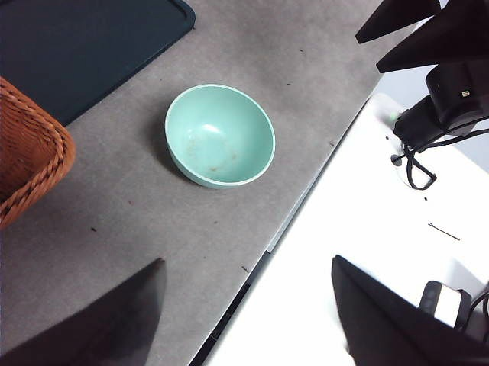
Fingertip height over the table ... 24.3 centimetres
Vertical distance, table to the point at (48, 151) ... 5.2 centimetres
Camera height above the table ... 36.1 centimetres
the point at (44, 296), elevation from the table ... 0.0 centimetres
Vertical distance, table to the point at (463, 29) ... 27.7 centimetres
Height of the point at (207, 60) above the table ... 0.0 centimetres
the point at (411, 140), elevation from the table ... 2.0 centimetres
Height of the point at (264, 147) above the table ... 4.1 centimetres
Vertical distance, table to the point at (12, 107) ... 5.9 centimetres
